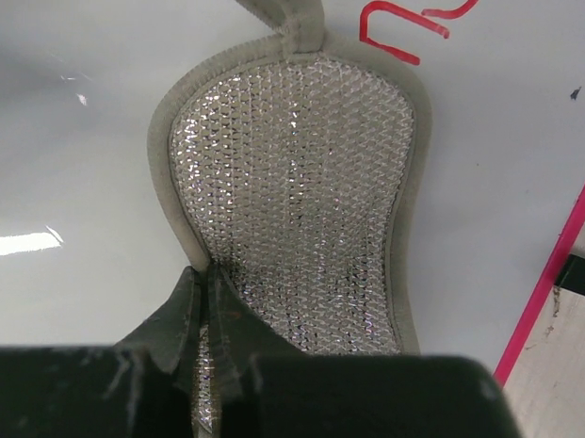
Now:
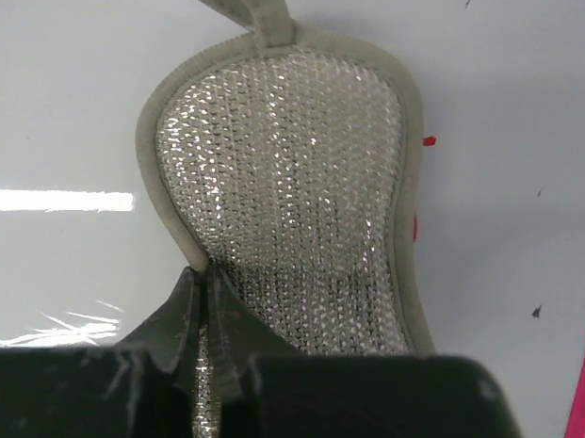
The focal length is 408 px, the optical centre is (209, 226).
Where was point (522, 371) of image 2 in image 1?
[552, 111]
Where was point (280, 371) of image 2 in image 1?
on the gripper
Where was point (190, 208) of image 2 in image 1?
moved
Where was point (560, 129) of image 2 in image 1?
out of view
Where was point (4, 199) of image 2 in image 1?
out of view
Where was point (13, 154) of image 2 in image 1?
out of view
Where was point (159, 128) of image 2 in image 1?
moved
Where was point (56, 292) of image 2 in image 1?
out of view
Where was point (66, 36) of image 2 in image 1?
out of view
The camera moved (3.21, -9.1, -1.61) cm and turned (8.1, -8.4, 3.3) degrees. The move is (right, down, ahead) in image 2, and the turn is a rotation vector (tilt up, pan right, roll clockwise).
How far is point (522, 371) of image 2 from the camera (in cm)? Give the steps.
Match in image 1: (552, 111)
Lens distortion: small
Corrected for the turn = (552, 111) rotated by (-8.1, 8.4, -3.3) degrees = (647, 136)
Parallax in y = 136 - 371 = -235 px
Pixels from centre = 136 - 226 = -90 px
Depth = (focal length * move down - pixels from centre * move ahead) / parallax = (408 * (-9.1) - (-90) * (-1.61)) / (-235) = (-3712.8 - 144.9) / (-235) = -3857.7 / (-235) = 16.4 cm
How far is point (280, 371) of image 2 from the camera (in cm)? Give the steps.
Match in image 1: it moves with the camera, so can't triangulate
Depth ~ 3.2 cm
